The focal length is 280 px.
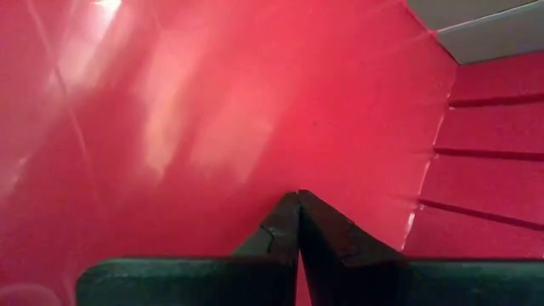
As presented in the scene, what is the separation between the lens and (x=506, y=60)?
0.147 metres

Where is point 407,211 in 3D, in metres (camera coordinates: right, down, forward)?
(0.075, 0.031, 0.154)

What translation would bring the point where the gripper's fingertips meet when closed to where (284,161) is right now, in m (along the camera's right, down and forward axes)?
(-0.006, -0.017, 0.000)

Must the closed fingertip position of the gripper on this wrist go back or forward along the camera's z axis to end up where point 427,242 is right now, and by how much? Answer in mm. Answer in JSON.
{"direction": "forward", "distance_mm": 36}

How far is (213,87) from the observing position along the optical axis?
9.2cm

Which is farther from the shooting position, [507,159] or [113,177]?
[507,159]

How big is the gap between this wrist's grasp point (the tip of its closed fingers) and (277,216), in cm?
3.2

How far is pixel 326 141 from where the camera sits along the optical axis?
0.120 meters

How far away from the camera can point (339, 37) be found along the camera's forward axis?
118 mm

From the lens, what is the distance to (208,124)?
92mm

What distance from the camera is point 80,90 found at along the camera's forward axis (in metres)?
0.074

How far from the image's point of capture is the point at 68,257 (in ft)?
0.248

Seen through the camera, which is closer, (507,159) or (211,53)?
(211,53)

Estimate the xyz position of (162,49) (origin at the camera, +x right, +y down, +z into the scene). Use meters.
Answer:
(-0.034, -0.032, 0.083)

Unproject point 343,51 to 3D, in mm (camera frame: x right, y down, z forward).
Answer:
(30, -45, 120)

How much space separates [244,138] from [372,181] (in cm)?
7.3

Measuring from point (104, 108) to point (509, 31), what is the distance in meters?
0.177

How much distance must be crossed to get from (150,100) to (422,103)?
139 mm

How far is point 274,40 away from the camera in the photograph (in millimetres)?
102

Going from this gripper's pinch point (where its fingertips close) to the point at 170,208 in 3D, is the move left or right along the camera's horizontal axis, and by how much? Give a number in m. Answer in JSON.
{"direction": "left", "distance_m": 0.044}

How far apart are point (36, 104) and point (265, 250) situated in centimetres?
6.9

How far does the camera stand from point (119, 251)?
8.2 centimetres

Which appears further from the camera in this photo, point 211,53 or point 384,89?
point 384,89

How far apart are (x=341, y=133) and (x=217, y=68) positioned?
61 mm
